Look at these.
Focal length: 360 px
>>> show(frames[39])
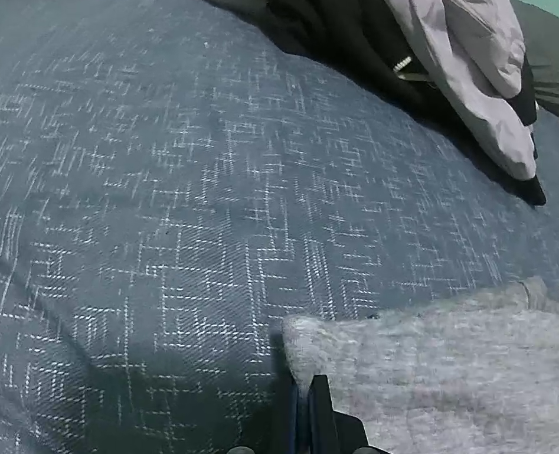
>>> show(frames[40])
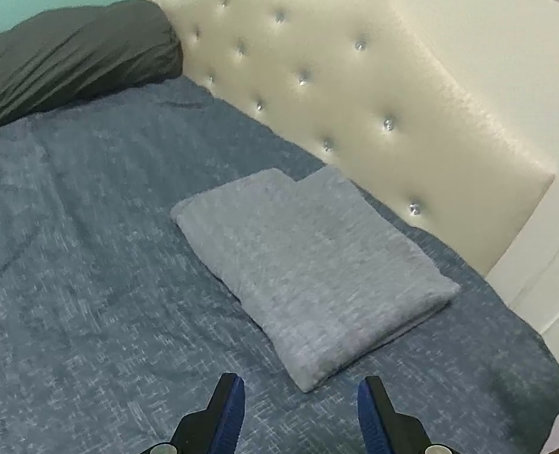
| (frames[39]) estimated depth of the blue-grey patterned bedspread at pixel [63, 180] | 0.146 m |
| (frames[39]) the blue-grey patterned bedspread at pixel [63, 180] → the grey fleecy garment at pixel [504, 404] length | 0.226 m |
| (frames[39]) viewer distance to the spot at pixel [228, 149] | 0.194 m |
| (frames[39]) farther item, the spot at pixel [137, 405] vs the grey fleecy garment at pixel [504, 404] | The grey fleecy garment at pixel [504, 404] |
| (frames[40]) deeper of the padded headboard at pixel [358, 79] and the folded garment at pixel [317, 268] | The padded headboard |
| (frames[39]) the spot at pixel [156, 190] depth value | 0.161 m |
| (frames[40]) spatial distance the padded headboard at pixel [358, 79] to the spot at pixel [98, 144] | 0.494 m |
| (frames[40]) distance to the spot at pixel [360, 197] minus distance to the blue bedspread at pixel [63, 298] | 0.133 m |
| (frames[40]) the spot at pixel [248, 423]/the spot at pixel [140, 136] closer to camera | The spot at pixel [248, 423] |
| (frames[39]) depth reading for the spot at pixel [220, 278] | 0.145 m |
